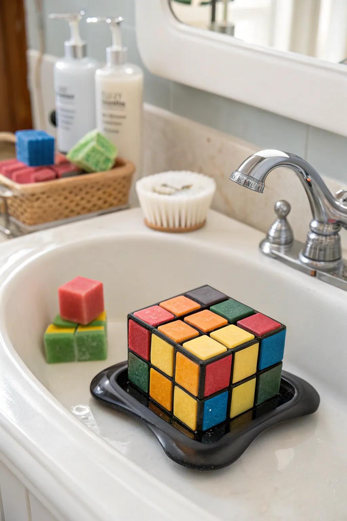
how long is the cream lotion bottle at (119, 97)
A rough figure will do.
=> about 7 in
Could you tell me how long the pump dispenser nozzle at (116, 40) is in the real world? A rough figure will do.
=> about 2 in
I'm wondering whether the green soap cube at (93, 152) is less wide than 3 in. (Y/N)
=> Y
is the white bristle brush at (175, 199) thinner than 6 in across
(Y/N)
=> Y
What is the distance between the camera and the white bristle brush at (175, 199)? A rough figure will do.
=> about 33 in
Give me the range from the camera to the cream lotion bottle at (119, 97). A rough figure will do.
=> about 36 in
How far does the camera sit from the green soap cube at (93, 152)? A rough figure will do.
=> about 35 in
